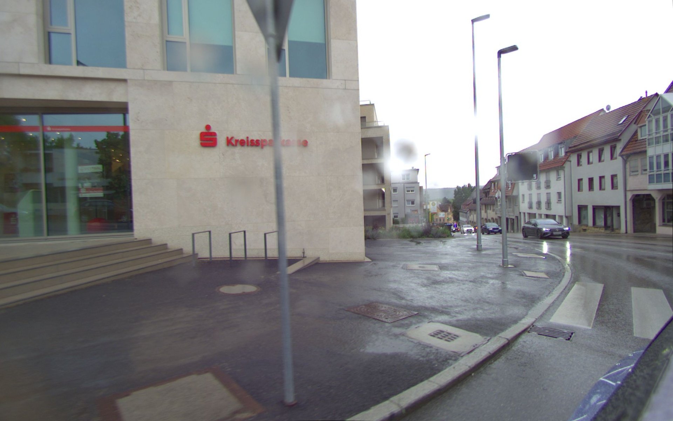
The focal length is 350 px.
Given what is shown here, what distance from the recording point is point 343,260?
10.1 metres

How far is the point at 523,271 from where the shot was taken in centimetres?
899

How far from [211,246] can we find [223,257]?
1.76 feet

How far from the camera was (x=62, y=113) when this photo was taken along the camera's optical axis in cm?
1008

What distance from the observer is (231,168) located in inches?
381

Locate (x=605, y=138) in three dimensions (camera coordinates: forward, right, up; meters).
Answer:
(33.88, 26.65, 6.42)

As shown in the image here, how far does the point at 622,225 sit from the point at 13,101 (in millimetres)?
43651

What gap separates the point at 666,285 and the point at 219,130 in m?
10.9

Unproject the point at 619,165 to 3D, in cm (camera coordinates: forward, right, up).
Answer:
(3250, 2687, 370)

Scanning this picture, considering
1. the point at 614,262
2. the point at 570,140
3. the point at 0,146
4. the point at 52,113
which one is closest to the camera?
the point at 52,113

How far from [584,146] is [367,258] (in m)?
37.8

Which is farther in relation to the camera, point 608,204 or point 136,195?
point 608,204

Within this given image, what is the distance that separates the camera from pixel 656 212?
3128 cm

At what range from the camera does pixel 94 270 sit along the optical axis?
21.5 feet

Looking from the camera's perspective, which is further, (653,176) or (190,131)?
(653,176)

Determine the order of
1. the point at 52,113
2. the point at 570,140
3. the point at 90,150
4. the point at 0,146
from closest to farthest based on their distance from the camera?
the point at 52,113 < the point at 0,146 < the point at 90,150 < the point at 570,140

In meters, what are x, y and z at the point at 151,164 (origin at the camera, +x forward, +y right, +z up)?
(9.15, -4.75, 1.07)

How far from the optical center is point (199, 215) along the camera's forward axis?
9.47m

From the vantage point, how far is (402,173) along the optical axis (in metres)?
77.7

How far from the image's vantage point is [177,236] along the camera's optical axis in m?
9.31

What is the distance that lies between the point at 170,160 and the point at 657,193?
36060 millimetres

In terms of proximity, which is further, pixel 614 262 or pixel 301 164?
pixel 614 262

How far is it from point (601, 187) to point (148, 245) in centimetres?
4156
